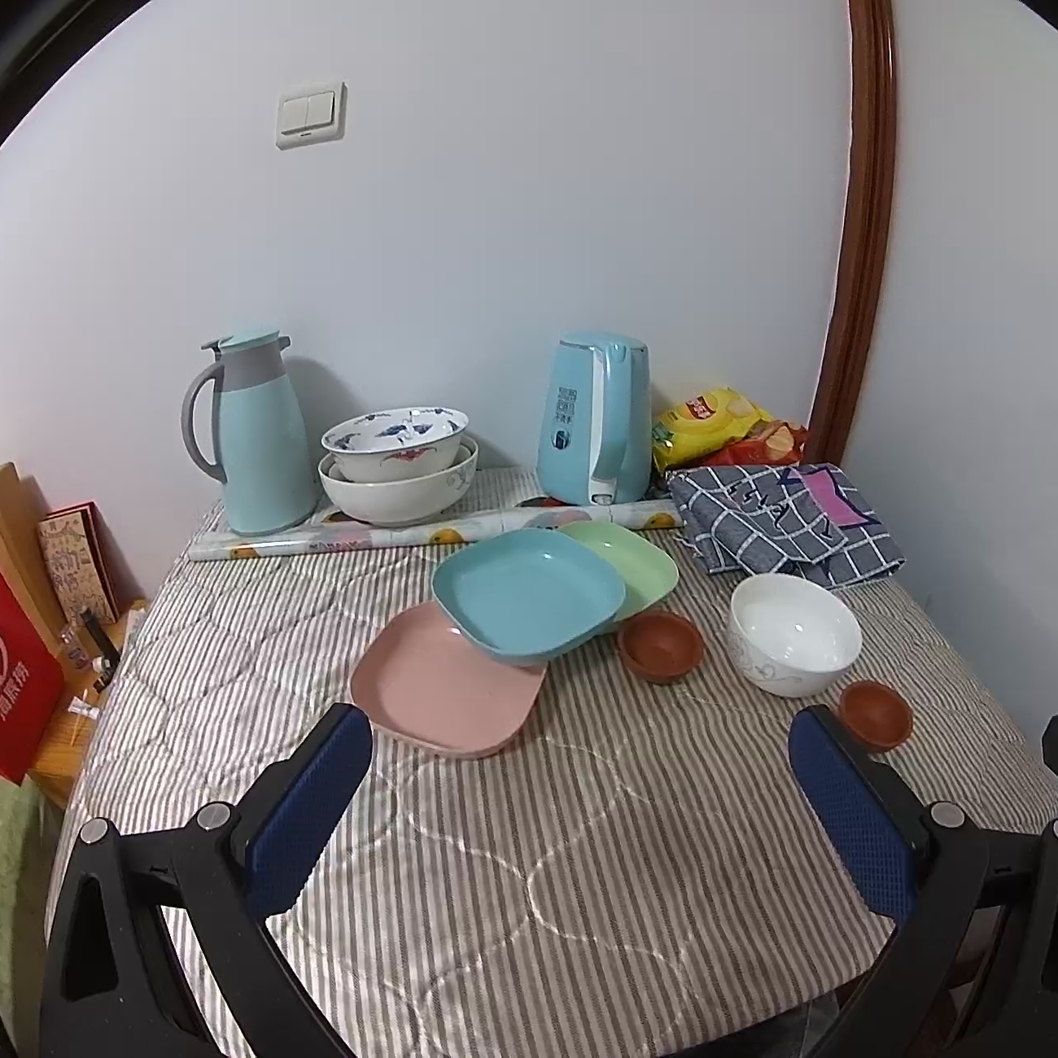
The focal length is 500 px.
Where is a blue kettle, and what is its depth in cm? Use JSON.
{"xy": [594, 419], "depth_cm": 54.4}
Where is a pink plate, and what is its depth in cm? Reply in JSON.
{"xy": [448, 692], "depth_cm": 37.1}
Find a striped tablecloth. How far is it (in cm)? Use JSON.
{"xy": [590, 854], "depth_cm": 28.0}
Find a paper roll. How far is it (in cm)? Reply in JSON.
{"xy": [426, 530], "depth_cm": 52.5}
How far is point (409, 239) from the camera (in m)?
0.504
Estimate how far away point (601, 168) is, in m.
0.500
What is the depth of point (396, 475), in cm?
50.2
